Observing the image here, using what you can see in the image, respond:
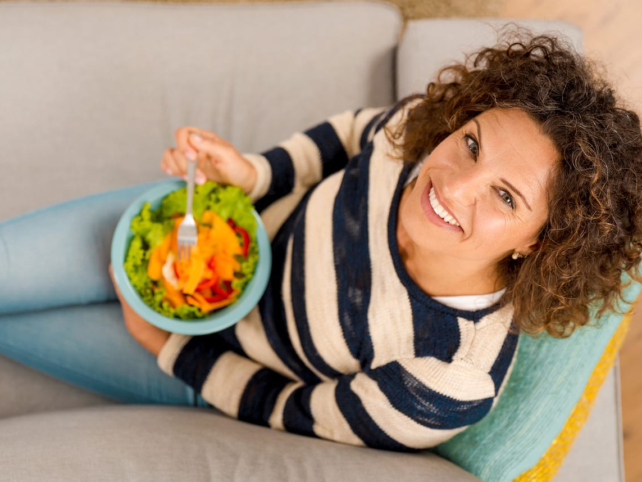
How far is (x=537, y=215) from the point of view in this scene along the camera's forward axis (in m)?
0.91

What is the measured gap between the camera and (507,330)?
1.03 metres

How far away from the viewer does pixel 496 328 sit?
1.02 metres

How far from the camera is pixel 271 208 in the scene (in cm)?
132

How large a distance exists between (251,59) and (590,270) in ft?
2.76

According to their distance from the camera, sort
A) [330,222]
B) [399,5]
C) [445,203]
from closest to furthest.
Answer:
[445,203], [330,222], [399,5]

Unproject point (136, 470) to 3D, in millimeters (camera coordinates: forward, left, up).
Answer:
(924, 274, -341)

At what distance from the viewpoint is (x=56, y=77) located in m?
1.35

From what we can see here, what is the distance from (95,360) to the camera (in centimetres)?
122

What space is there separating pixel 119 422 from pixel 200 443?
156 millimetres

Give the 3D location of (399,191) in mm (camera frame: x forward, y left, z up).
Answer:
(1088, -134, 85)

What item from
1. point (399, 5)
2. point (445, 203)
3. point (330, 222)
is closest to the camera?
point (445, 203)

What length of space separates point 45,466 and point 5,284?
390 millimetres

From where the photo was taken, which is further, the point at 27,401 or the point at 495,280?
the point at 27,401

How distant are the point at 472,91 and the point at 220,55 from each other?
62cm

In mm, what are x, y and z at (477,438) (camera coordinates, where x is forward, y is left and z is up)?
(1106, -269, -342)

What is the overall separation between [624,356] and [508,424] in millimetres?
978

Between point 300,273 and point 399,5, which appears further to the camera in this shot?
point 399,5

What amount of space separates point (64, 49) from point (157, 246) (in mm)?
570

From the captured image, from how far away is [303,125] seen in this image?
1435 millimetres

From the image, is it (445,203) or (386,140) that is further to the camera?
(386,140)

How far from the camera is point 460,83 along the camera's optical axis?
112 cm

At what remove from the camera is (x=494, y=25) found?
1414mm
